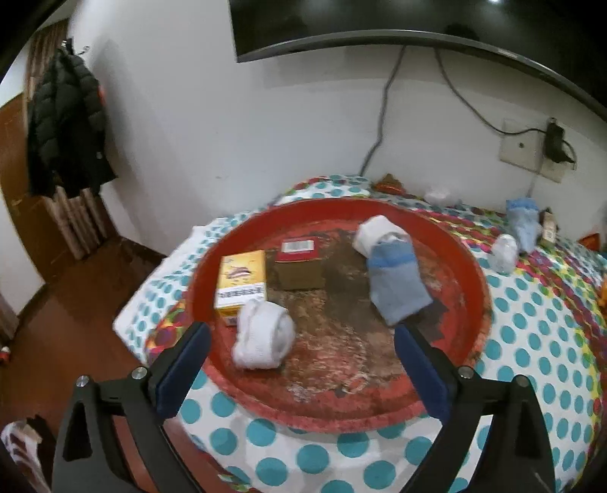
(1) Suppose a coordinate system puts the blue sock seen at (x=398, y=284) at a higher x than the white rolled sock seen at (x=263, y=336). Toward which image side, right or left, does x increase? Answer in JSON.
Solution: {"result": "right"}
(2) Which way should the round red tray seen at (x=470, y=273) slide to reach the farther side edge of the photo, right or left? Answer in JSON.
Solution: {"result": "left"}
